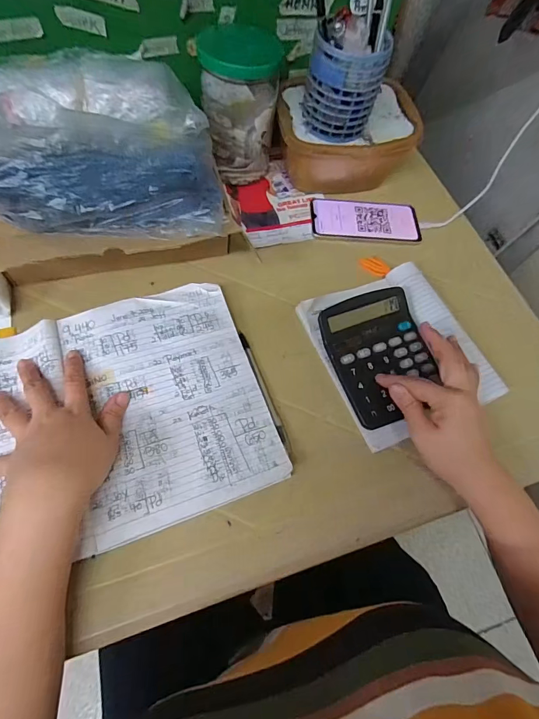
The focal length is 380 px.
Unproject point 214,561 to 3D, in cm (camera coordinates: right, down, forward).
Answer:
(-5.1, 18.8, 35.7)

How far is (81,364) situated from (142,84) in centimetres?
29.8

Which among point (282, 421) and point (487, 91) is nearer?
point (282, 421)

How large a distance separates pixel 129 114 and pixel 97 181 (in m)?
0.09

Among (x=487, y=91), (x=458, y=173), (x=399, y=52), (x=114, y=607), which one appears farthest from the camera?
(x=399, y=52)

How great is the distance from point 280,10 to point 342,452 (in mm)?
539

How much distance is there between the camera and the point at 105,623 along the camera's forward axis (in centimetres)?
31.9

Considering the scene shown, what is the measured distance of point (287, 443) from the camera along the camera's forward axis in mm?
401

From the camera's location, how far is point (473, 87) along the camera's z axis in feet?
3.26

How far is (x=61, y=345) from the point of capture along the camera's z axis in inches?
16.16

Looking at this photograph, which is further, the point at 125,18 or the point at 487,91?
the point at 487,91

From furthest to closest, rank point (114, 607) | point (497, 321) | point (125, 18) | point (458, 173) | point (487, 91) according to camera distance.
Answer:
point (458, 173)
point (487, 91)
point (497, 321)
point (125, 18)
point (114, 607)

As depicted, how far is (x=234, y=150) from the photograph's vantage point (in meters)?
0.52

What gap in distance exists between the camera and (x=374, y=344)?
0.44 m

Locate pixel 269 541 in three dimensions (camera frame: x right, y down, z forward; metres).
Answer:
(0.000, 0.173, 0.364)

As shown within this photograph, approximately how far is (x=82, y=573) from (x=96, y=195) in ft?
1.13

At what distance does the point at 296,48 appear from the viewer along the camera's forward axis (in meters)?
0.51

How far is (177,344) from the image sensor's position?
430mm

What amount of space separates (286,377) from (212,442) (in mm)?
114

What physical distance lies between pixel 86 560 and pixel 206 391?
0.18 m

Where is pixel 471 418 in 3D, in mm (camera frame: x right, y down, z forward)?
(180, 52, 341)

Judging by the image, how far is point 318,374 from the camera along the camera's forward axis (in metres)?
0.45
